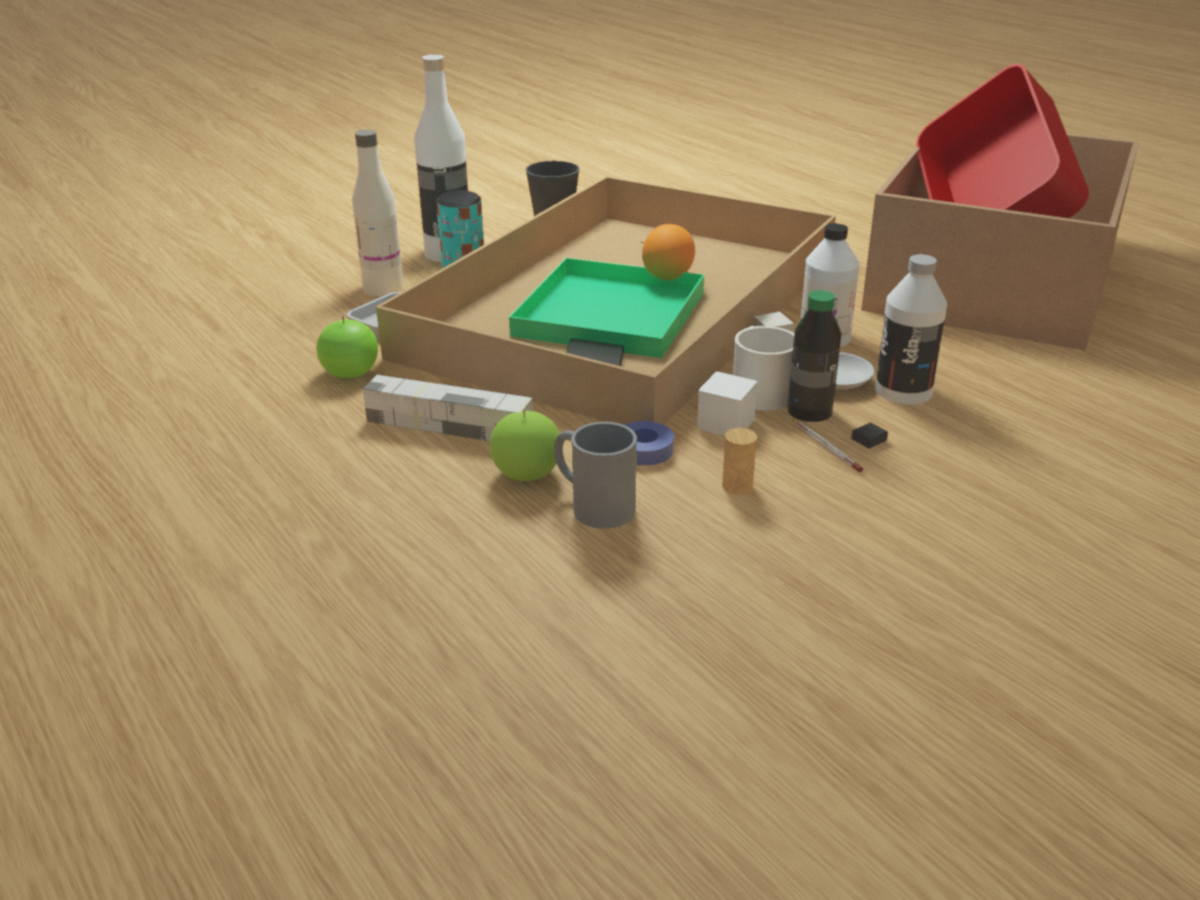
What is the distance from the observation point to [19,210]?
200.0cm

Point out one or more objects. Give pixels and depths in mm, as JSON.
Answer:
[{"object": "cup", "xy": [551, 183], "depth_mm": 1829}, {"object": "bottle", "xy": [834, 276], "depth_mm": 1462}]

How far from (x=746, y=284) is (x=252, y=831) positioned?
1.105 m

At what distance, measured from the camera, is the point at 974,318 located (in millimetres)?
1548

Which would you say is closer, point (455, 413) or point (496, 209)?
point (455, 413)

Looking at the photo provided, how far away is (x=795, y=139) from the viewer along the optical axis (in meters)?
2.331

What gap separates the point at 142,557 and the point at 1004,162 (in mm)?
1277

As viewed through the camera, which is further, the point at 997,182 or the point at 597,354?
the point at 997,182

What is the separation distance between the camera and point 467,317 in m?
1.599

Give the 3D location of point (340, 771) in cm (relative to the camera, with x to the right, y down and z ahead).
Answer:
(-20.2, 25.0, 89.0)

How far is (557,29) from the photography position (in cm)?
328.0

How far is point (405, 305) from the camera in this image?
150.4 cm

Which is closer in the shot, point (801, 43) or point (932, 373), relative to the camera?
point (932, 373)

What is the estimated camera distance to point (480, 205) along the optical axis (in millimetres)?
1673

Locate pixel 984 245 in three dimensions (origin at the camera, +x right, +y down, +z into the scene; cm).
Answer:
(50.3, -26.8, 149.5)

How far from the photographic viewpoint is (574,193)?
1.864 metres

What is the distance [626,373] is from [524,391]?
154 millimetres

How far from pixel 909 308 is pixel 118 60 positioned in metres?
2.471
